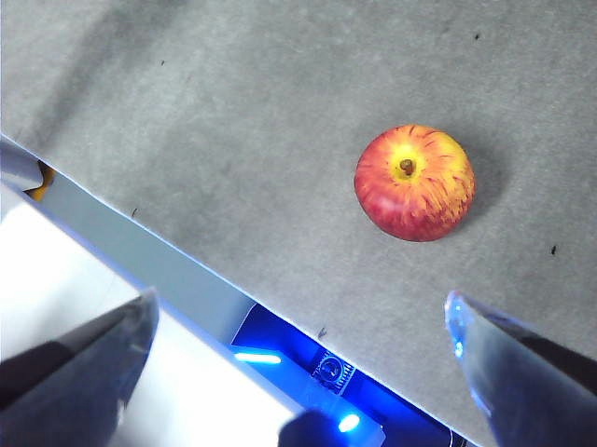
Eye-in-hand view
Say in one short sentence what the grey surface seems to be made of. The grey surface seems to be made of felt or a similar fabric.
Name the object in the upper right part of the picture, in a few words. A red and yellow apple.
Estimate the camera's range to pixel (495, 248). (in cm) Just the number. 27.9
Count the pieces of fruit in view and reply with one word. One
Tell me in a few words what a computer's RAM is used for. Short-term storage of working data.
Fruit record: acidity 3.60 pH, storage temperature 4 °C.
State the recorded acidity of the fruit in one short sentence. The recorded acidity of the fruit is 3.60 pH.
